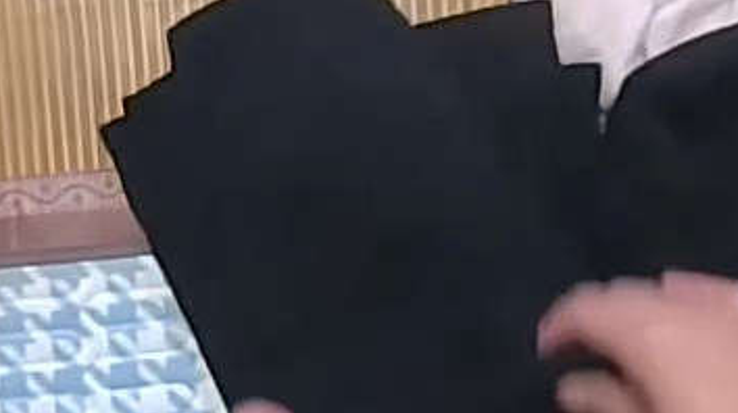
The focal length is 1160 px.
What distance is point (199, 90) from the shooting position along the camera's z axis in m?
0.664

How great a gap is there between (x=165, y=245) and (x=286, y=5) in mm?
156

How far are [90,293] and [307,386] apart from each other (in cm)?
14.7

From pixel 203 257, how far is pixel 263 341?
61 mm

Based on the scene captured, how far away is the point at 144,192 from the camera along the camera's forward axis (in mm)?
676

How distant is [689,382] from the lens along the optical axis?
0.455m

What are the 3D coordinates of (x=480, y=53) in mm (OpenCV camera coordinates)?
(62, -86, 677)

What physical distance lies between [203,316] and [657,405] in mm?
308

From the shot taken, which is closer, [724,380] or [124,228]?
[724,380]

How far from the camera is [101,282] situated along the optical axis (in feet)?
2.282

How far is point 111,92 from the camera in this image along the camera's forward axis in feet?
2.280

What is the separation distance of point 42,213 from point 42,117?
5.9 cm

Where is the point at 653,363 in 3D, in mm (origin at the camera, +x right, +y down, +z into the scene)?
(110, 62, 466)

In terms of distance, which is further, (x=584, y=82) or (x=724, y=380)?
(x=584, y=82)

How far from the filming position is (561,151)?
680mm

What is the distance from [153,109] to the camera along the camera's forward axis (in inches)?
26.42

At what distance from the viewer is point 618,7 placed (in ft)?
2.270

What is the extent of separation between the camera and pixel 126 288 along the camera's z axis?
2.286ft

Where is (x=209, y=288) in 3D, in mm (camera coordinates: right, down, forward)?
(-95, 49, 678)
